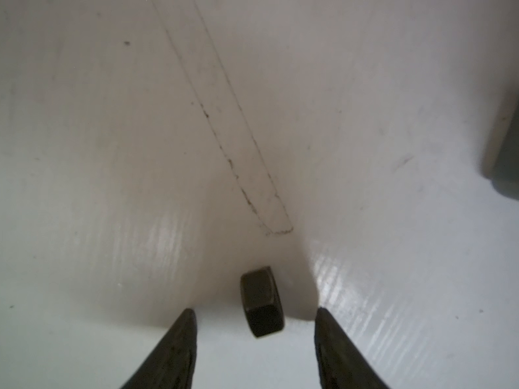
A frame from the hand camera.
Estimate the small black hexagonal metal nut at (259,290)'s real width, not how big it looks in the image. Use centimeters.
1.3 cm
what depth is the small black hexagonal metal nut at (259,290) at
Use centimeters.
8.0 cm
